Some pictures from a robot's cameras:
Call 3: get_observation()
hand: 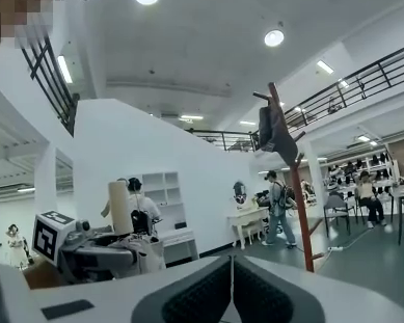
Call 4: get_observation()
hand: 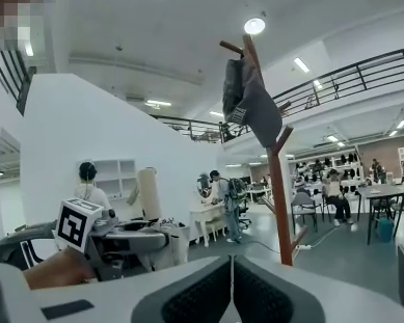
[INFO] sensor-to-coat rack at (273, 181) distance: 0.37 meters
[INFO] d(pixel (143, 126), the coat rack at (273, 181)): 3.10 meters
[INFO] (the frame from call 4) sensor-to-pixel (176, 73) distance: 6.14 meters
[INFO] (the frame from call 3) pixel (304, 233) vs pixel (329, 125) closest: Pixel (304, 233)
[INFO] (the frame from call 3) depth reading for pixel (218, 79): 6.05 meters
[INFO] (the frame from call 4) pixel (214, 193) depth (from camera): 3.84 meters
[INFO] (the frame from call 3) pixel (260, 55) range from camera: 4.68 meters
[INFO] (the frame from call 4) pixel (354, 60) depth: 2.59 meters
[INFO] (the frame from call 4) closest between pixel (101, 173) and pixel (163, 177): Pixel (101, 173)
